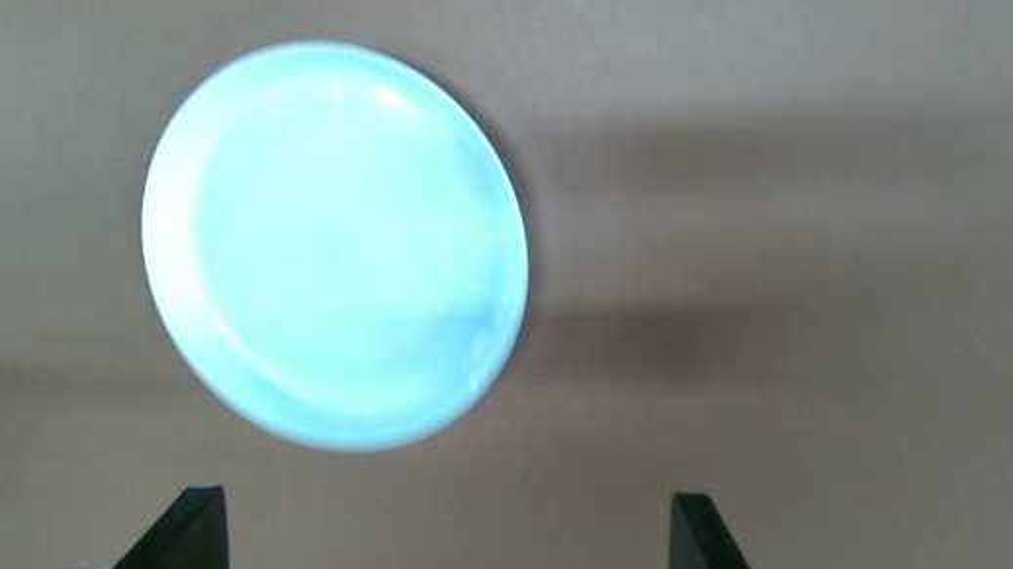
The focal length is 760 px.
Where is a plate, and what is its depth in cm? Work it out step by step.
Location: (333, 233)
Edge pixels: (334, 43), (334, 448)
Size in pixels = 448 - 43 = 405 px
True size: about 19.1 cm
Distance from the camera = focal length * true size / size in pixels = 760 * 19.1 / 405 = 35.8 cm
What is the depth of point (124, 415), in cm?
40.5
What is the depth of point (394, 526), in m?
0.385
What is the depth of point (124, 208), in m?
0.378
